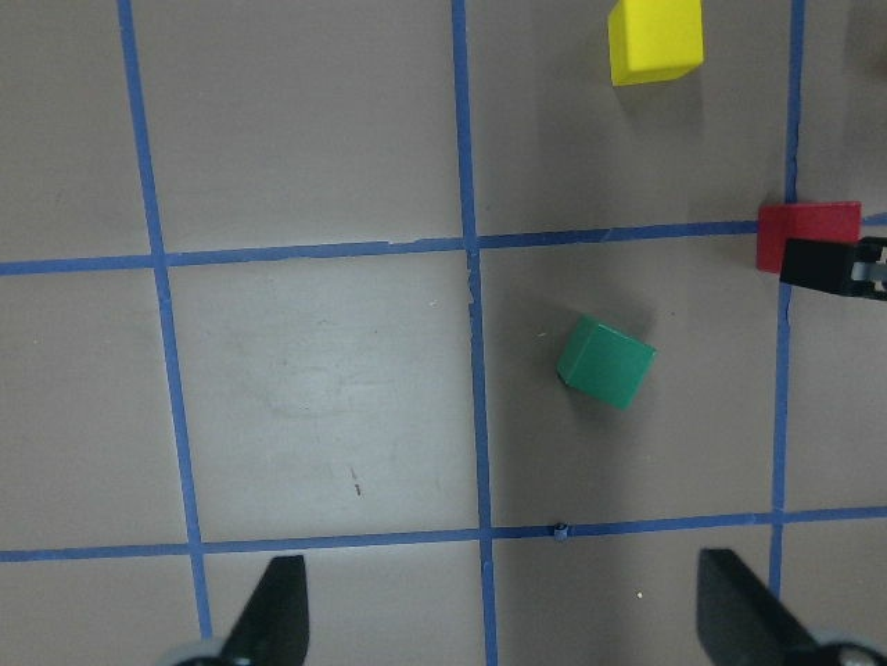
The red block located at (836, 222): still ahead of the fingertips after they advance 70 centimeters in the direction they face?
No.
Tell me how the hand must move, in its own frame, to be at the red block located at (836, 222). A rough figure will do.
Right 25 centimeters, up 10 centimeters, forward 29 centimeters.
